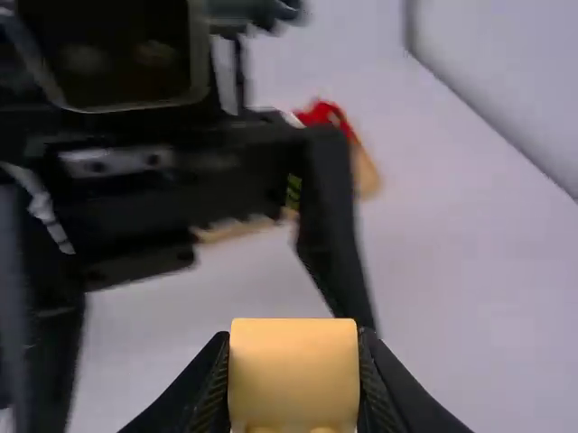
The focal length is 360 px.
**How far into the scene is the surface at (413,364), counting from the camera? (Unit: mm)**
approximately 341 millimetres

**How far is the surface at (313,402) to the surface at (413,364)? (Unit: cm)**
approximately 29.7 centimetres

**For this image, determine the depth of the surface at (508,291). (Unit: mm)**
approximately 367 millimetres

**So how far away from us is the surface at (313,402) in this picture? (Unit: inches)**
approximately 3.3 inches

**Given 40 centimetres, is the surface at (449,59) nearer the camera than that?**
no

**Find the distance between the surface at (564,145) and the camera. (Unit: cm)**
approximately 44.3 centimetres

